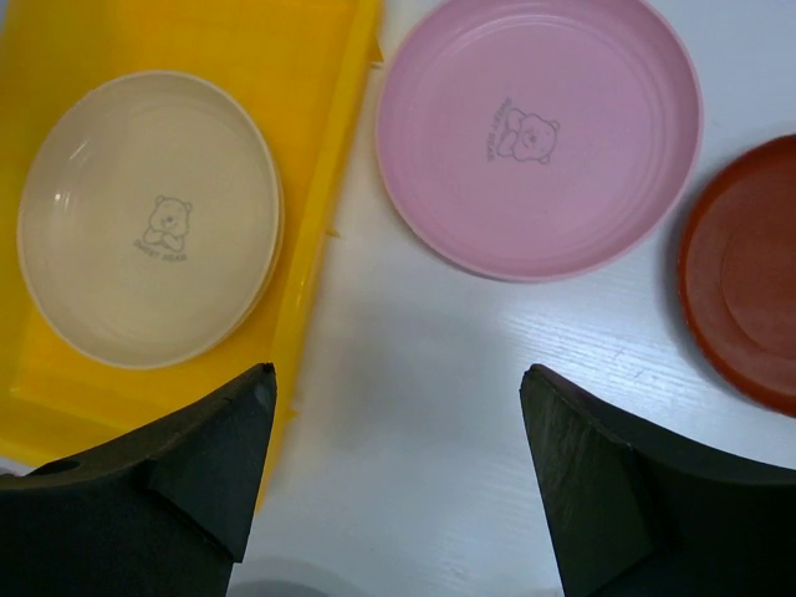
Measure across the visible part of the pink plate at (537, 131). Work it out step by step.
Physical size ≈ 19.9 cm
Edge pixels: (377, 139), (699, 139)
Size in the image = 699 - 377 = 322 px
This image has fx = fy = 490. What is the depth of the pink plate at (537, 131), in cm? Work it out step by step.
Depth = focal length × physical size / size in the image = 490 × 19.9 / 322 = 30.3 cm
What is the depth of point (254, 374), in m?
0.132
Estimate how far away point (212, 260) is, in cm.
33.7
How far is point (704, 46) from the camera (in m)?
0.313
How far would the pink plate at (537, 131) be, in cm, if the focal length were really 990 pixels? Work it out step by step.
Depth = focal length × physical size / size in the image = 990 × 19.9 / 322 = 61.2 cm
